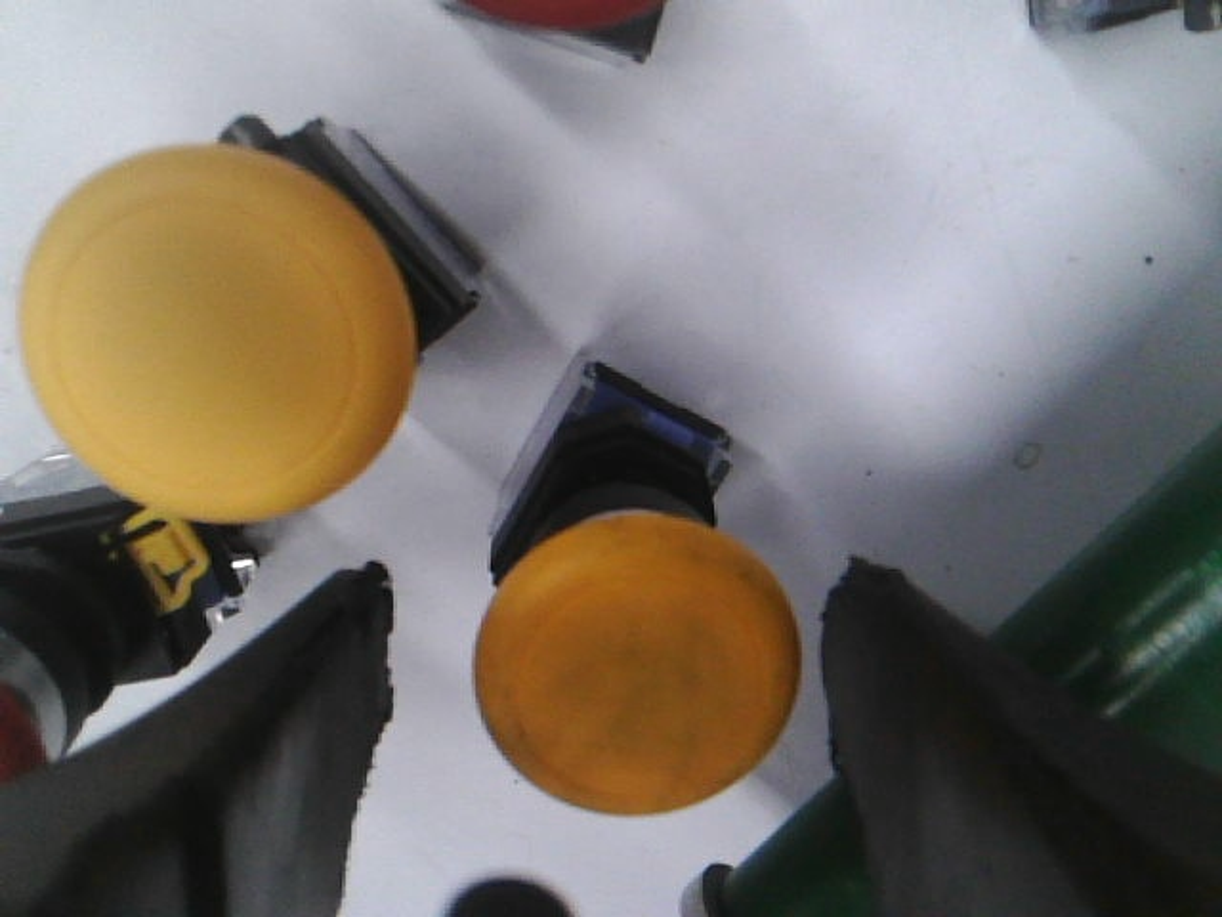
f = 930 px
Input: Tell me how wide the yellow button at (218, 325) is. Answer in mm.
Output: 37 millimeters.
